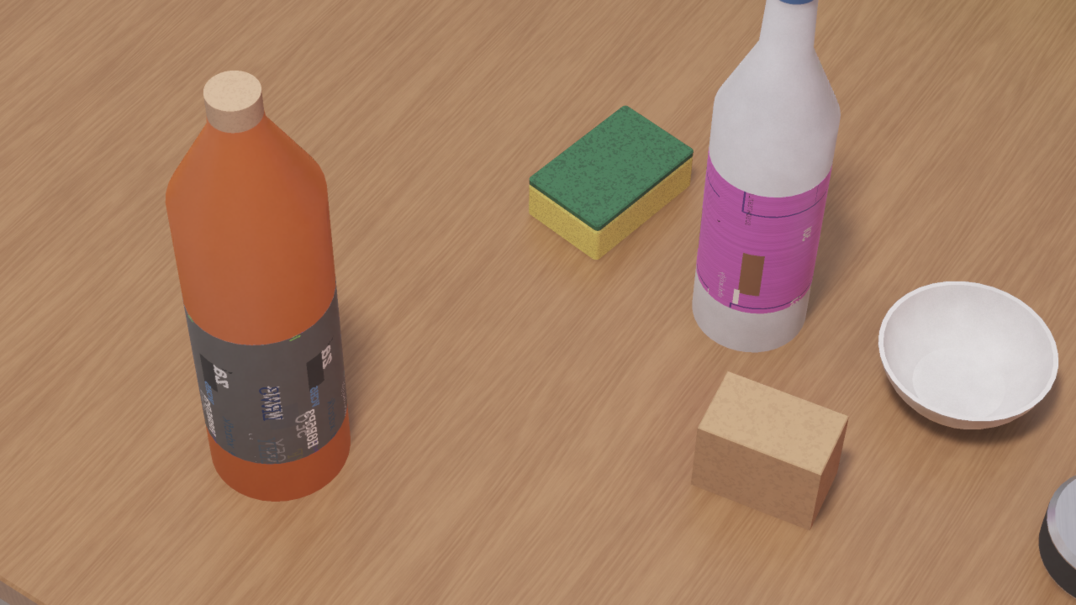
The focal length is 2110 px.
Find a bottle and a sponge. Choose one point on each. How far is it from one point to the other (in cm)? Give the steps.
Bottle: at (260, 297), depth ~ 115.4 cm
Sponge: at (610, 181), depth ~ 143.0 cm
Offset in the image plane ~ 21.6 cm
Depth offset = 143.0 - 115.4 = 27.6 cm
Total distance = sqrt(offset in the image plane**2 + depth offset**2) = sqrt(21.6**2 + 27.6**2) = 35.0 cm
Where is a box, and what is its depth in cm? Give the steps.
Pixel: (768, 449)
Opposite edges: (700, 423), (835, 475)
Apparent size = sqrt((835 - 700)**2 + (475 - 423)**2) = 145 px
Real size ~ 9.0 cm
Depth = focal length * real size / apparent size = 2110 * 9.0 / 145 = 131.0 cm
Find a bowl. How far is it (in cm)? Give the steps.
Pixel: (967, 355)
Opposite edges: (880, 355), (1057, 355)
Apparent size = 1057 - 880 = 177 px
Real size ~ 11.1 cm
Depth = focal length * real size / apparent size = 2110 * 11.1 / 177 = 132.3 cm
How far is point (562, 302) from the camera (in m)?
1.41
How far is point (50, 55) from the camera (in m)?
1.55
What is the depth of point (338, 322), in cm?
123.4
